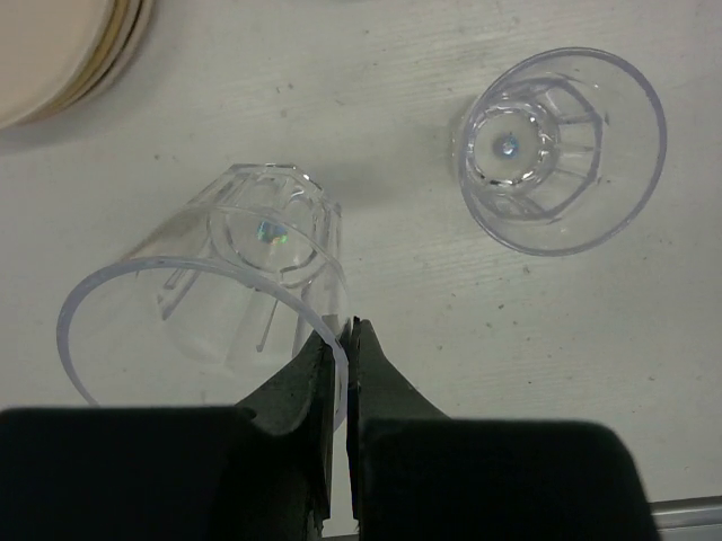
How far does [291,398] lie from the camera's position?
96 mm

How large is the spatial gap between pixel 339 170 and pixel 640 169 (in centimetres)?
18.3

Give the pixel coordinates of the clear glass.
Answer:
(226,293)

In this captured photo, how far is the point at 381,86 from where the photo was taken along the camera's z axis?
25.4 centimetres

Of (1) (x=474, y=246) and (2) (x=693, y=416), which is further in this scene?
(2) (x=693, y=416)

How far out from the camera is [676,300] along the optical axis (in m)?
0.290

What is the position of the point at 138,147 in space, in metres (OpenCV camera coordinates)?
(-0.142, -0.079, 0.270)

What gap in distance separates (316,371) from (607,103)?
24.1 cm

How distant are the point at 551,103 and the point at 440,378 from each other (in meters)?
0.193

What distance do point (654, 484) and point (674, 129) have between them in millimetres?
267

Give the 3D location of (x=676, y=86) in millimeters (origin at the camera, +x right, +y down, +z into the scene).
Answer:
(176, -108, 249)

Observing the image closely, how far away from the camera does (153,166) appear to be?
27.3 cm

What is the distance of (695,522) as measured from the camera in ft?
1.144

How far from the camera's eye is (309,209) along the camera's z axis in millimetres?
274

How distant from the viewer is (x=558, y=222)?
27.6 centimetres

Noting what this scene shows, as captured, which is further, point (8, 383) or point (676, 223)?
point (8, 383)

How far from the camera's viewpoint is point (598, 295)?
29.1 centimetres
